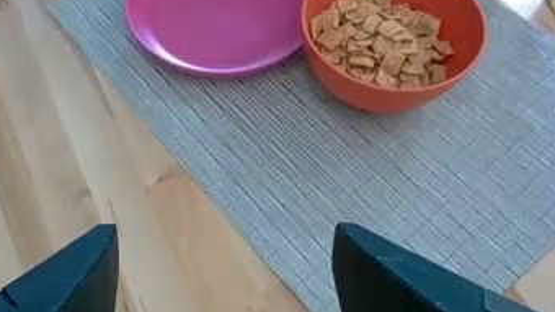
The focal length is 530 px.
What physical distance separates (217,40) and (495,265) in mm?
311

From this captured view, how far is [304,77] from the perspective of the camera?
1.682 feet

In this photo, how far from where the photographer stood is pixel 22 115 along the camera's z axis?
471mm

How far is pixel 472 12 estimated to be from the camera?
478 millimetres

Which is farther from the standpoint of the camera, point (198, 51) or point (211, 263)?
point (198, 51)

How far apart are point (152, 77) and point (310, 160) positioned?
170 millimetres

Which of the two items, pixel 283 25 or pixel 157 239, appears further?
pixel 283 25

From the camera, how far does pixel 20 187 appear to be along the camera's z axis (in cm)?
43.5

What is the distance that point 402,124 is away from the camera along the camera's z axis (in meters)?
0.496

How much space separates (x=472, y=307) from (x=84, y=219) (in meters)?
0.398

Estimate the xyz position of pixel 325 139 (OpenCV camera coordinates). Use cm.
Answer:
(4.0, -1.4, 48.1)

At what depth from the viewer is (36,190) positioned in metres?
0.435

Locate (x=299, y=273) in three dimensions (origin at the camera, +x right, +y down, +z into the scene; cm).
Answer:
(1.6, 9.1, 42.0)

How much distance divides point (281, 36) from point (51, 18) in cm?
24.0

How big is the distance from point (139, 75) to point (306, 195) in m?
0.196

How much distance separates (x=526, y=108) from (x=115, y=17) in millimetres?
401

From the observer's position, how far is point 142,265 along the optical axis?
1.350ft

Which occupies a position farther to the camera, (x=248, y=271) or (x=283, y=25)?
(x=283, y=25)

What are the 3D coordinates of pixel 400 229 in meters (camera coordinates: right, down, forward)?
(0.096, 0.059, 0.446)

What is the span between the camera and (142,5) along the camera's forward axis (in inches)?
20.94

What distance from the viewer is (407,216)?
0.452 m
